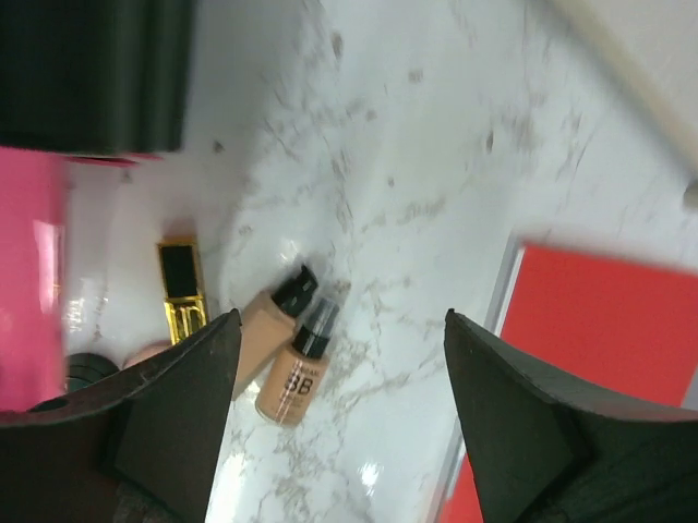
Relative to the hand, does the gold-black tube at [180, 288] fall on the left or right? Left.
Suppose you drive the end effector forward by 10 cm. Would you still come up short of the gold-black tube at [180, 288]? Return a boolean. False
